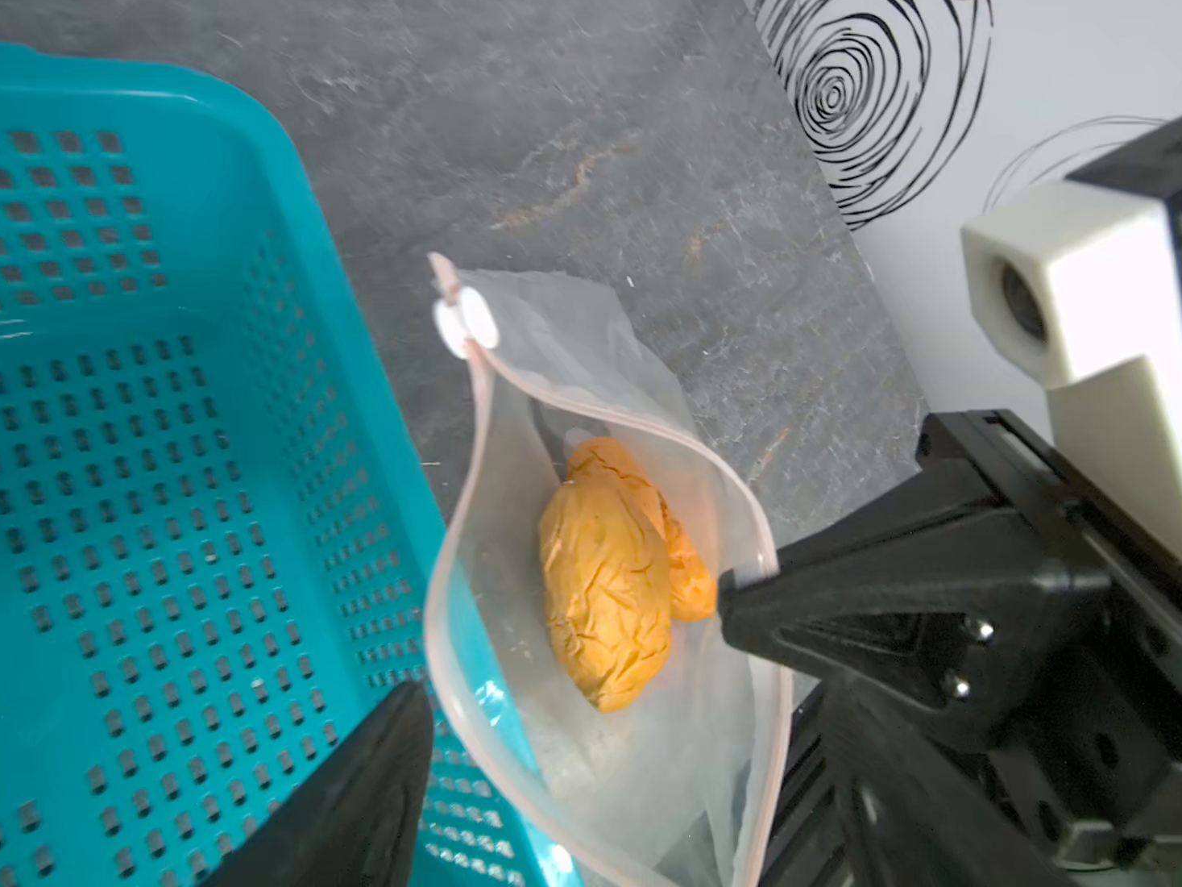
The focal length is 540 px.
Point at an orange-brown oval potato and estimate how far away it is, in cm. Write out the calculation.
Position in the image: (599, 542)
Edge pixels: (545, 600), (668, 587)
Apparent size = √((668 − 545)² + (600 − 587)²) = 124 px
Physical size ≈ 5.1 cm
Depth = focal length × physical size / apparent size = 540 × 5.1 / 124 = 22.2 cm
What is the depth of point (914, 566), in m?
0.140
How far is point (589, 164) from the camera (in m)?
0.435
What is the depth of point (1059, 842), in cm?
13.0
